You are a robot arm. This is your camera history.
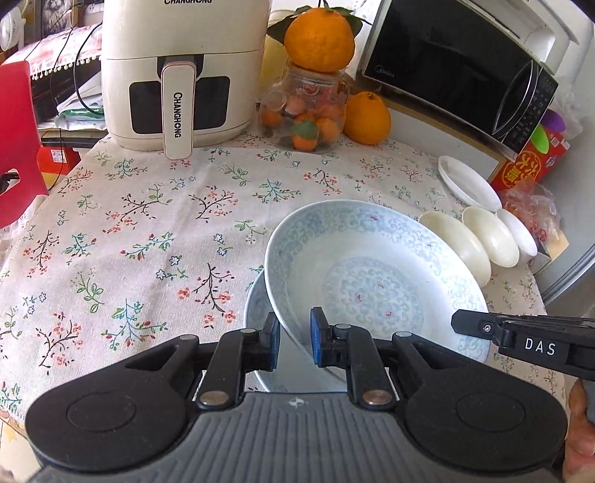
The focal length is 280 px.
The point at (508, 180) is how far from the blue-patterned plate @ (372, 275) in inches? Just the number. 32.7
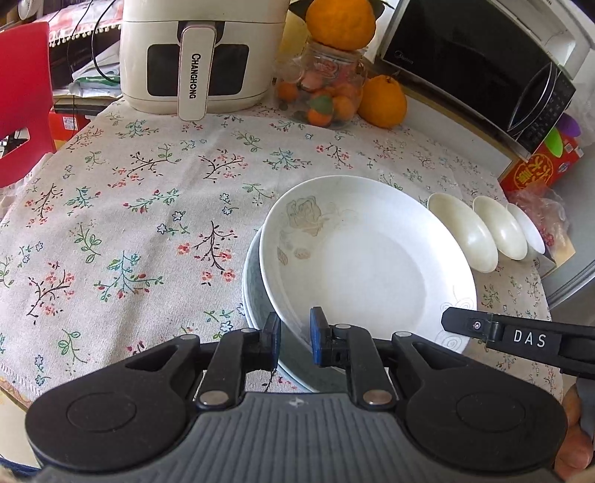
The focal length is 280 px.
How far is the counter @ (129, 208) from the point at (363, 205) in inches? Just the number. 8.1
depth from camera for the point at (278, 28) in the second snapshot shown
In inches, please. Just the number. 10.7
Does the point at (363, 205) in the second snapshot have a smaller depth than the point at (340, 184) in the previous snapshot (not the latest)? yes
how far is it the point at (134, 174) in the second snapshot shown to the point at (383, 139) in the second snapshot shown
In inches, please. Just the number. 14.9
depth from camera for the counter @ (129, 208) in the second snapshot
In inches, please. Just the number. 8.4
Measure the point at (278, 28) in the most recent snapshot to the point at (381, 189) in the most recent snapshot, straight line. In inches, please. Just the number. 10.4
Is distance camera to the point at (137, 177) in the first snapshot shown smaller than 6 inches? no
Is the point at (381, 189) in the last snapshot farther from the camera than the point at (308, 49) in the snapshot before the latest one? no
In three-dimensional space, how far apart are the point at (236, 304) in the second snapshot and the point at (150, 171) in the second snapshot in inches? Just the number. 6.7
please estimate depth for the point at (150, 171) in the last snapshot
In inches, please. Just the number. 9.8
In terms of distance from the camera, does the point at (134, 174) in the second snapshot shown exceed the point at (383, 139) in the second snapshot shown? no
